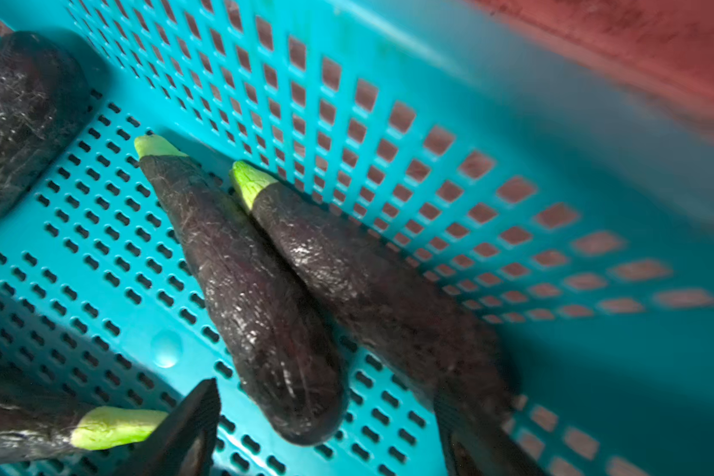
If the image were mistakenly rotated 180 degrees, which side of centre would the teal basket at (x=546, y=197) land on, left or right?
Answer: left
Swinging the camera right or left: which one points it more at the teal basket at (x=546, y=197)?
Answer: right
